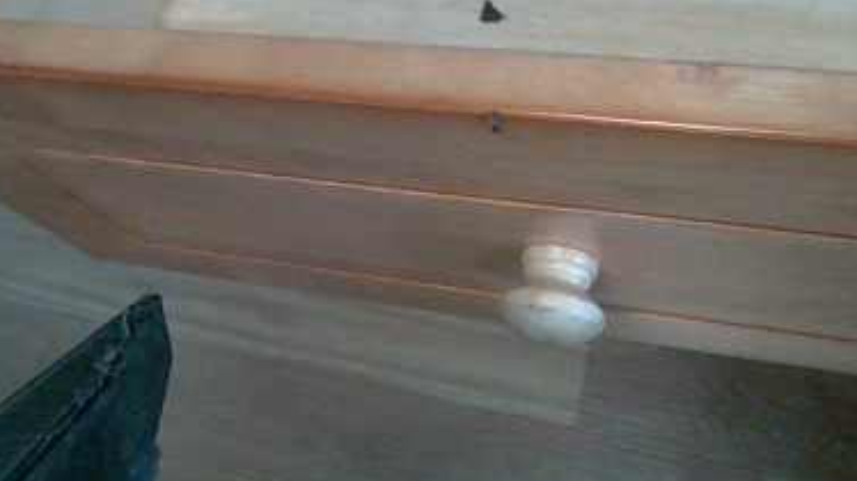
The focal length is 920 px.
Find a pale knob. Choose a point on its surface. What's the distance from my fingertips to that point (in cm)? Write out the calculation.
Where the fingertips would meet: pixel (529, 319), depth ≈ 10.0 cm
Pale knob: pixel (555, 310), depth ≈ 20.7 cm
Forward = object depth − fingertip depth = 20.7 − 10.0 = 10.7 cm
Right of the fingertips ≈ 1.4 cm
Down from the fingertips ≈ 2.2 cm
Distance = √(forward² + right² + down²) = √(10.7² + 1.4² + 2.2²) = 11.0 cm
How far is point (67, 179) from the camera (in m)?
0.26
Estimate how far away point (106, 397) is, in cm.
8.3
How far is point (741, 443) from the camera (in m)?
0.50
